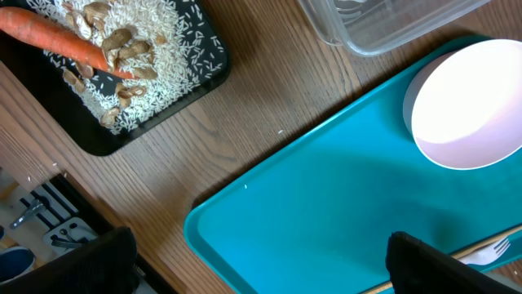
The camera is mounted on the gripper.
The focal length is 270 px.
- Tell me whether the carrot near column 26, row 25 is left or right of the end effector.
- Relative to the end effector, the carrot near column 26, row 25 falls on the left.
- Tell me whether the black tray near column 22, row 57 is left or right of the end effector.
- Relative to the end effector, the black tray near column 22, row 57 falls on the left.
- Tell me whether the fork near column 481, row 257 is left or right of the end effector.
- Relative to the end effector, the fork near column 481, row 257 falls on the right.
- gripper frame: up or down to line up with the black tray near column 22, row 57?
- To aim directly at the black tray near column 22, row 57, the end effector must shift, in its own frame, up.
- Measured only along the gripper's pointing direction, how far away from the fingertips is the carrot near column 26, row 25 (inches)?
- The fingertips would come level with the carrot near column 26, row 25 after a forward move of 7.8in.
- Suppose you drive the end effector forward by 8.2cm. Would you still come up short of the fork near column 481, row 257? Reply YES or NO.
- YES
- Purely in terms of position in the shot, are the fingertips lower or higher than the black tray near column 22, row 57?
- In the shot, the fingertips appear lower than the black tray near column 22, row 57.
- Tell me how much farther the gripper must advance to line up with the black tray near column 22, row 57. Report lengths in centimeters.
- Moving straight along its axis, the tool tip reaches the level of the black tray near column 22, row 57 after 21.5cm.
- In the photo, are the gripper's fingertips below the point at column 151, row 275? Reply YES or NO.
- NO.
